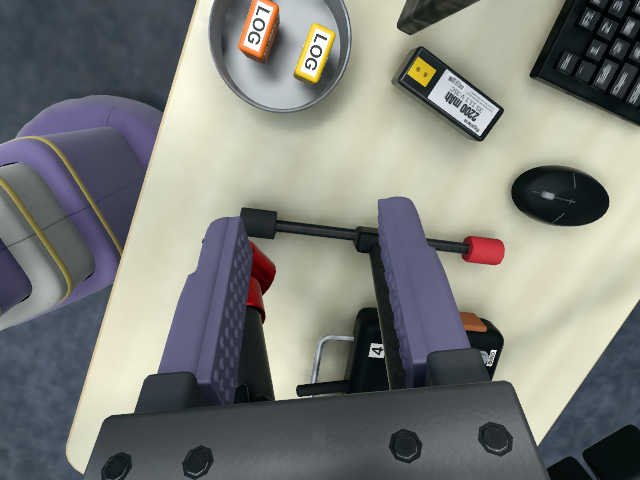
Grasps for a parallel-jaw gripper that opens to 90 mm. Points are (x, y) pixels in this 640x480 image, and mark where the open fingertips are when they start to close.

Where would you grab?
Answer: [[425, 124], [463, 67]]

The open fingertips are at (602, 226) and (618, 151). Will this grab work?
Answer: No

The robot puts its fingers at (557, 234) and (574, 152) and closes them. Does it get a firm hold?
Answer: Yes

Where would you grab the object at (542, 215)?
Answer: [[548, 231], [566, 155]]

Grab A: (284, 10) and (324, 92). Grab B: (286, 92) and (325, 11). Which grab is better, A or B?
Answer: B

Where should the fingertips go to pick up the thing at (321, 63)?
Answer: [[292, 45], [333, 65]]

